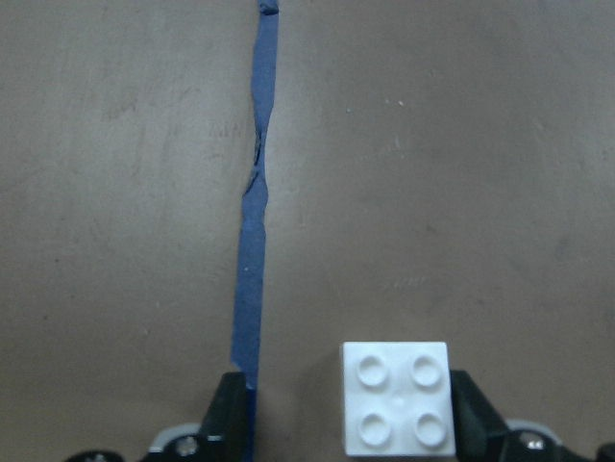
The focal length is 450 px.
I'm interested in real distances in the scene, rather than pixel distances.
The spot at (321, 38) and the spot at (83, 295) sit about 0.141 meters from each other.
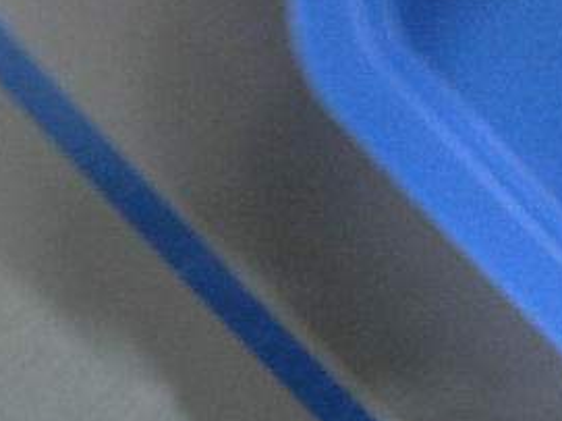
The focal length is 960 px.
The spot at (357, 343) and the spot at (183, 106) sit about 0.072 meters from each other.
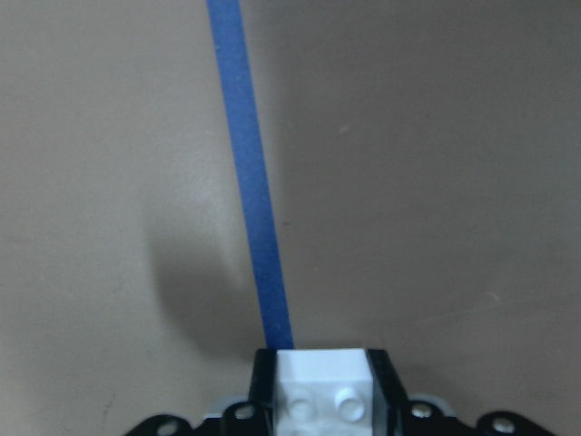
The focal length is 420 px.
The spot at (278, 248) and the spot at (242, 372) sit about 0.051 meters from each other.
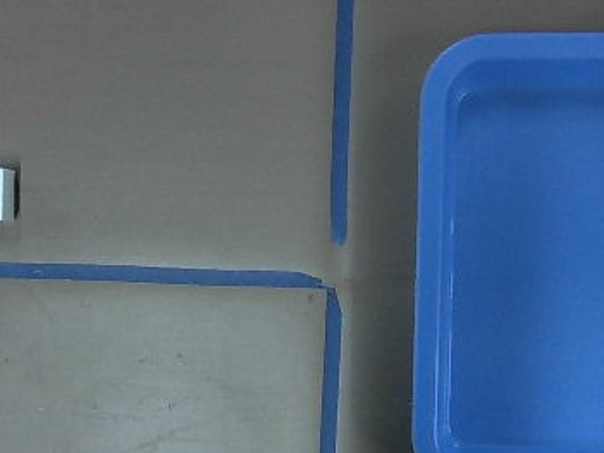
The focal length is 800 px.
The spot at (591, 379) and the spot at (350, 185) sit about 0.189 meters from each other.
